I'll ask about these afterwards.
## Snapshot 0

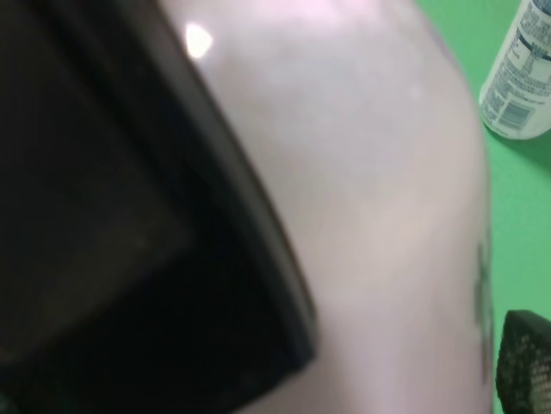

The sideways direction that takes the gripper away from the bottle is left.
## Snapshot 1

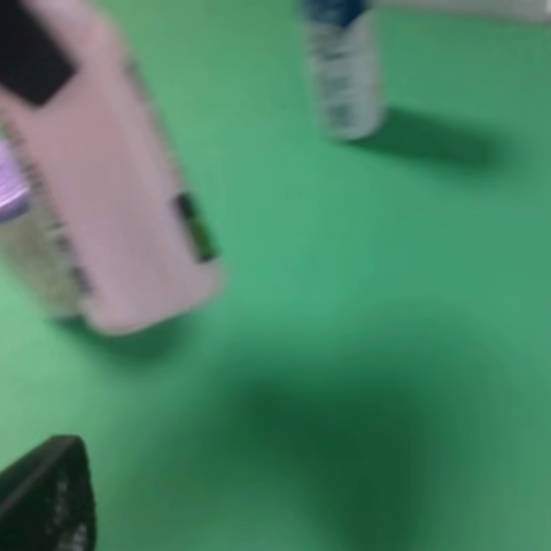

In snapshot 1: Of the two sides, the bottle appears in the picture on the left.
